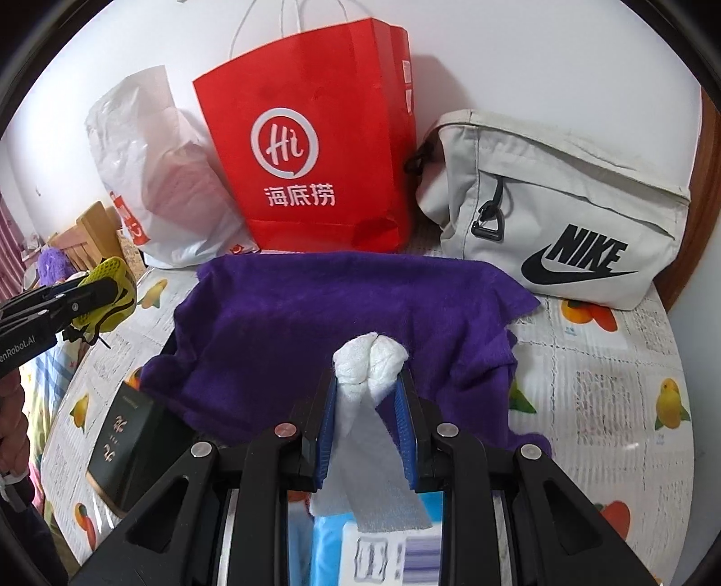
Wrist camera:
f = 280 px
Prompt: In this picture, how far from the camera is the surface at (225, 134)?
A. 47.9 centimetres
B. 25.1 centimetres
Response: B. 25.1 centimetres

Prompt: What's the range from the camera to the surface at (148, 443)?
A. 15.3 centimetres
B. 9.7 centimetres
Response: A. 15.3 centimetres

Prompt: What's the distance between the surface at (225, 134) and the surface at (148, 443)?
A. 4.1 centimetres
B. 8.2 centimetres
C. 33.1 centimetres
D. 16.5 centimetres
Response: C. 33.1 centimetres

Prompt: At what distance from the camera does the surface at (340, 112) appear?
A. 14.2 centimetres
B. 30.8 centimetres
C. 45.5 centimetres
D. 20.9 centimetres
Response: D. 20.9 centimetres

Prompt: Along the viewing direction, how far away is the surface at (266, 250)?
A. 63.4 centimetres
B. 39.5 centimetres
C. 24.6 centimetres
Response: B. 39.5 centimetres

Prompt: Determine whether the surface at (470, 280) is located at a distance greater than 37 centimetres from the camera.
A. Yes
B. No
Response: B. No

